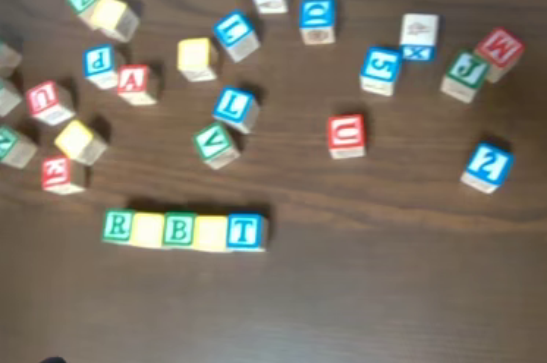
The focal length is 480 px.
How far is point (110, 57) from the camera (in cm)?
47.4
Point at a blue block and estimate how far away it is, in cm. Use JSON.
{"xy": [384, 59], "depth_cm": 42.5}
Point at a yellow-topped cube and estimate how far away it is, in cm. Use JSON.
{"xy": [208, 224], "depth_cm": 42.5}
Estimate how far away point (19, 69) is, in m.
0.530
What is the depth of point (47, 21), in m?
0.535
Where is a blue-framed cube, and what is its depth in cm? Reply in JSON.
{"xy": [492, 160], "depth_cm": 39.4}
